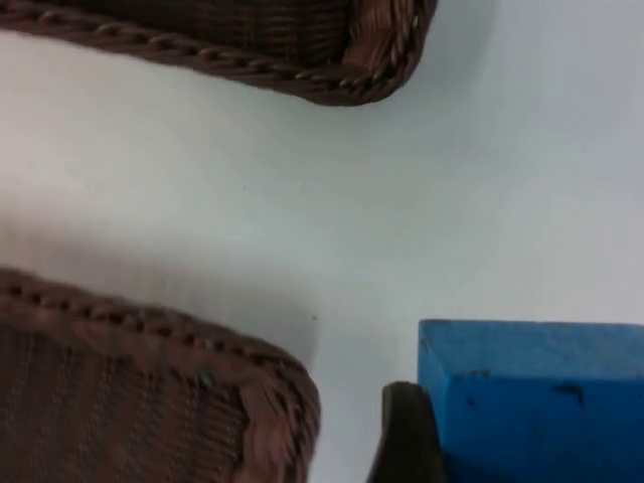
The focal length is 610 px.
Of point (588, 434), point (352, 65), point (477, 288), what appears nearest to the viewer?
point (588, 434)

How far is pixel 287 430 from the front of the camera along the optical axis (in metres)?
0.29

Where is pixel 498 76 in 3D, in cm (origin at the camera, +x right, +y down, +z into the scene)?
(10.5, -10.8, 36.5)

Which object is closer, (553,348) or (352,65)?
(553,348)

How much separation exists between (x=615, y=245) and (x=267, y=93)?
0.22 m

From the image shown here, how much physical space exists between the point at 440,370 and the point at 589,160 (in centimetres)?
30.8

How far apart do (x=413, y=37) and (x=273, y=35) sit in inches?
3.29

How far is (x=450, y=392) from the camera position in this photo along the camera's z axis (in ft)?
0.31

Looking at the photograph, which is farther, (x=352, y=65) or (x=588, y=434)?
(x=352, y=65)

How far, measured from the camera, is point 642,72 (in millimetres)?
369

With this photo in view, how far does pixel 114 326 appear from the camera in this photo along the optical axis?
28.5 cm

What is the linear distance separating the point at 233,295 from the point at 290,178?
0.246 feet

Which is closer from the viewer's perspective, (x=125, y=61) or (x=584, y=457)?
(x=584, y=457)

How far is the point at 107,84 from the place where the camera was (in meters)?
0.35

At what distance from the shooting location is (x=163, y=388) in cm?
33.3

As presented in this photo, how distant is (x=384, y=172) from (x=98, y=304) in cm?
17.4

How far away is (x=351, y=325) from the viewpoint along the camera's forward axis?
354 millimetres

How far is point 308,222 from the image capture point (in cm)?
35.5

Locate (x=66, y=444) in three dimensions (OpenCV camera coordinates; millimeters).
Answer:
(-135, 99, 330)

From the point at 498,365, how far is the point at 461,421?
0.47 inches

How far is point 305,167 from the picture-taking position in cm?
35.6

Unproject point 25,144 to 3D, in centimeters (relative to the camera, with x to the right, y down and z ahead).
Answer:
(-16.5, -6.4, 34.7)

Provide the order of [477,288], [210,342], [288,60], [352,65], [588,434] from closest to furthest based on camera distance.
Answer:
[588,434], [210,342], [352,65], [288,60], [477,288]
